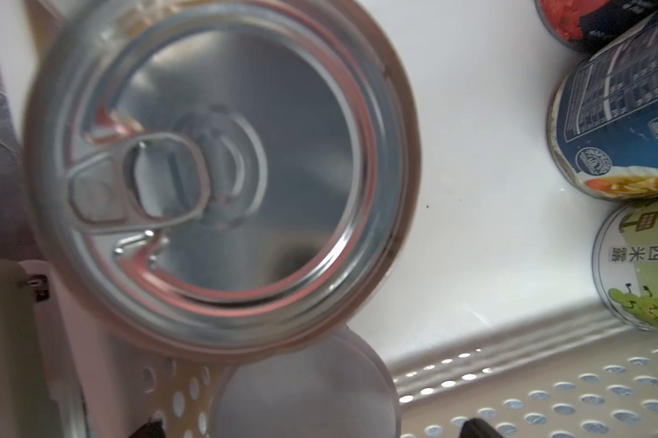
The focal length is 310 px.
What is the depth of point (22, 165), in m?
0.066
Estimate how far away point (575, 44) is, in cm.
18.0
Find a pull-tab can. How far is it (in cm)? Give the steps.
Location: (218, 171)
Edge pixels: (24, 175), (416, 175)
Size in pixels = 416 - 24 = 392 px
Physical size ~ 8.7 cm
Depth = focal length * physical size / size in pixels = 310 * 8.7 / 392 = 6.9 cm
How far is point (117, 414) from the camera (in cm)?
9.3
